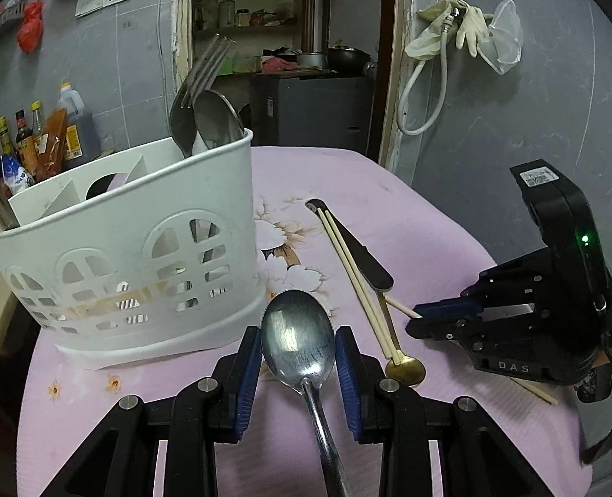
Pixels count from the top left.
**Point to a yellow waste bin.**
There isn't a yellow waste bin in this view.

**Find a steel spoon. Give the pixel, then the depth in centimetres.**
(298, 339), 12.2 cm

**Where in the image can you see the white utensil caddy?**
(128, 251)

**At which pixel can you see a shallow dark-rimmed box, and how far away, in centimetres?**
I don't see the shallow dark-rimmed box anywhere in the frame.

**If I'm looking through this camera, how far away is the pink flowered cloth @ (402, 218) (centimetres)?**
About 31.1 cm from the camera.

